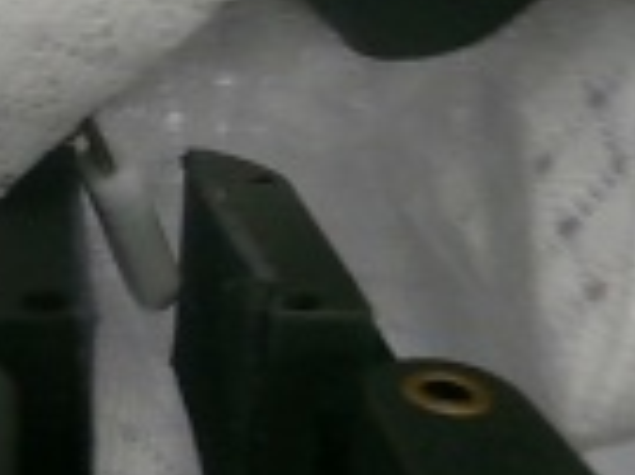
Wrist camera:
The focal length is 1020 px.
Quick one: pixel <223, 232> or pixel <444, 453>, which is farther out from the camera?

pixel <223, 232>

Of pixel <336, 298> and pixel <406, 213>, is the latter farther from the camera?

yes

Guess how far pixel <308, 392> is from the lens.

approx. 80 millimetres

